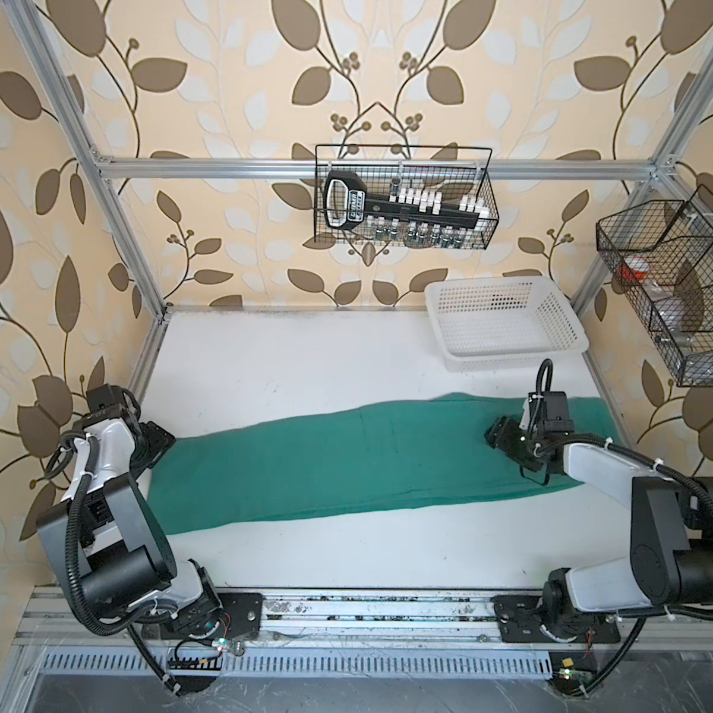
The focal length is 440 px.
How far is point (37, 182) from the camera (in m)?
0.789
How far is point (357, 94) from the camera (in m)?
0.836
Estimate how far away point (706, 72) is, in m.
0.791
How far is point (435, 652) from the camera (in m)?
0.725
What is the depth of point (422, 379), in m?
1.091
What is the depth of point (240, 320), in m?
1.225
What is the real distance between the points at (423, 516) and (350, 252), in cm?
65.0
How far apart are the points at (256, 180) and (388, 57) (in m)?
0.363
